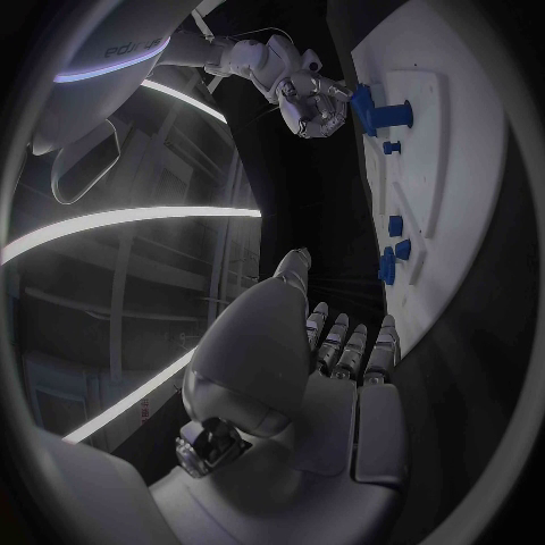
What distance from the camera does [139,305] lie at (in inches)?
58.67

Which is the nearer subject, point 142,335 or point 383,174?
point 383,174

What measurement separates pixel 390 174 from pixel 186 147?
2.764 m

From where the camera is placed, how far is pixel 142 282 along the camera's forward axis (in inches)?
59.79

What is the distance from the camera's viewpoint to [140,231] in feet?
4.850

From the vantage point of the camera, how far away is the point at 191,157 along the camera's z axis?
197.3cm

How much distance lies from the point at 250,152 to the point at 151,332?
7.388 ft

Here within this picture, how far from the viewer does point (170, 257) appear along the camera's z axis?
186.2 cm

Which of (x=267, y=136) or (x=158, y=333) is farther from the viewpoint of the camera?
(x=158, y=333)

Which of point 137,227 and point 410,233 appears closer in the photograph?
point 410,233

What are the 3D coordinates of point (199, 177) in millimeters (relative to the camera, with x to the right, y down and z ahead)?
(-1232, -1239, 2180)

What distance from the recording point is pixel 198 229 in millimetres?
2175

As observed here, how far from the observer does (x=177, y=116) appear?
1653mm

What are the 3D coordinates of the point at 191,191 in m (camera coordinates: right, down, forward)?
(-1.303, -1.015, 2.094)

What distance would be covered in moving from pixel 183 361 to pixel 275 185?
1.699 meters

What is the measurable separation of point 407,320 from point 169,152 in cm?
271.1

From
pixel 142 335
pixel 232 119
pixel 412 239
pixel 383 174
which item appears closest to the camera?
pixel 412 239

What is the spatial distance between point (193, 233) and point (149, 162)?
3.499 ft

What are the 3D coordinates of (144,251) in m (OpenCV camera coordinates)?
(-1.653, -0.215, 1.556)

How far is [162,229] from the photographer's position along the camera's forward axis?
1.734m

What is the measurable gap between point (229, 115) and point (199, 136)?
4.700 feet

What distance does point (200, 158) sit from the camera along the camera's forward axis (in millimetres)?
2138

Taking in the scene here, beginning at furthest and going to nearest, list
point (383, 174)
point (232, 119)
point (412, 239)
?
1. point (232, 119)
2. point (383, 174)
3. point (412, 239)
